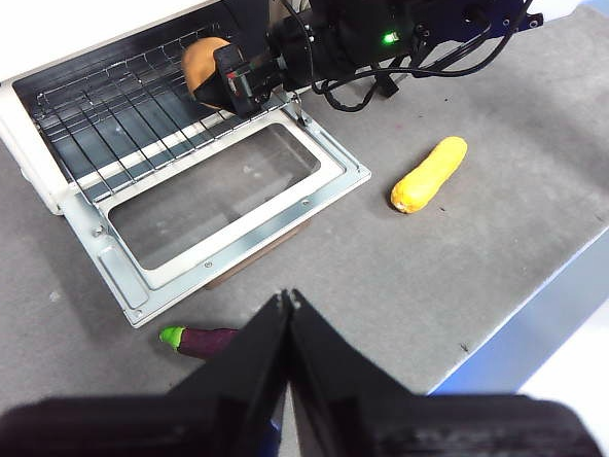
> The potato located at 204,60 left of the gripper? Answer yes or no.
Yes
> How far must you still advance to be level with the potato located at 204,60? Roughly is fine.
Along the tool axis, the potato located at 204,60 sits beyond the tool tip by 14 inches.
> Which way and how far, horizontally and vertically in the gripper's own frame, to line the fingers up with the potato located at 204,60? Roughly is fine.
The in-plane displacement from the gripper axis to the potato located at 204,60 amounts to 3 inches to the left and 2 inches up.
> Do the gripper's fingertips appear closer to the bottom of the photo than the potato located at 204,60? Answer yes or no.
Yes.
